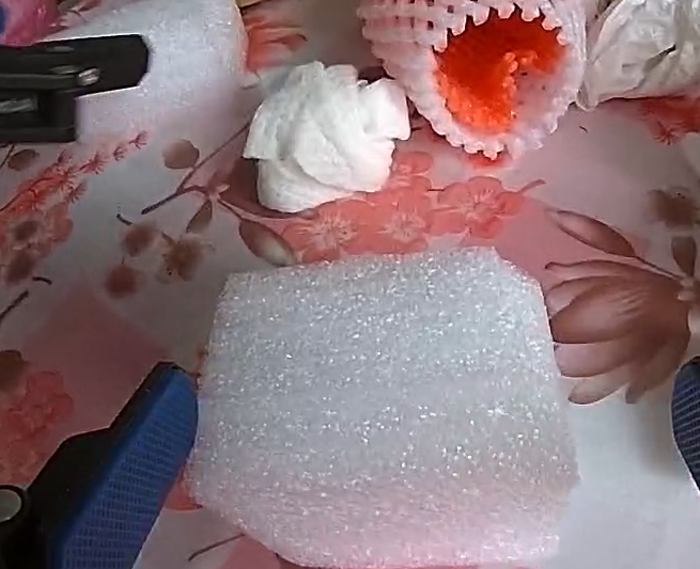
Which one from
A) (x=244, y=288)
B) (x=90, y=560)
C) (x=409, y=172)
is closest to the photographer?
(x=90, y=560)

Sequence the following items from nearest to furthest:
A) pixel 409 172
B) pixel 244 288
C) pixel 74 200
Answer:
pixel 244 288 → pixel 409 172 → pixel 74 200

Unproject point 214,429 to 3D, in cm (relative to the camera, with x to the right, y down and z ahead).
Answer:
(-2.6, 2.8, 12.3)

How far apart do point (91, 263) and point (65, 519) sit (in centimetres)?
17.3

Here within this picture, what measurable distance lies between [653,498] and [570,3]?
0.15 m

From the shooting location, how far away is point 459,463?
4.39 inches

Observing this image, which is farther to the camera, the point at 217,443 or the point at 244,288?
the point at 244,288

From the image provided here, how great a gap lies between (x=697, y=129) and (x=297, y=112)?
0.15 metres

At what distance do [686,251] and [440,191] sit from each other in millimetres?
87

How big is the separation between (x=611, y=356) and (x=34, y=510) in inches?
5.95

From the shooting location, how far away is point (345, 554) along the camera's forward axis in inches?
5.74

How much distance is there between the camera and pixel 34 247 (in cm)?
25.4

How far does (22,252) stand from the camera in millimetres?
253

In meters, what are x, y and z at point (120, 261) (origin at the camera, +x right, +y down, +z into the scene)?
(-0.087, -0.007, 0.238)

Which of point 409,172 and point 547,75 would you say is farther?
point 409,172

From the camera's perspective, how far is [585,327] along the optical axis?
0.18 m

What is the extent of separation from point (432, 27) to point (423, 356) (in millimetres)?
112

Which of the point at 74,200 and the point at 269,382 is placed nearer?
the point at 269,382

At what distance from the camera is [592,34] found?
0.21 m

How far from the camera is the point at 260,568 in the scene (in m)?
0.16

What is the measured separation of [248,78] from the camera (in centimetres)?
29.3

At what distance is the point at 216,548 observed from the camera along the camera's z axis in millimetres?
167

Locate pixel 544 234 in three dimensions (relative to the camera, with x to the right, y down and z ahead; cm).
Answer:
(6.3, -1.6, 20.7)
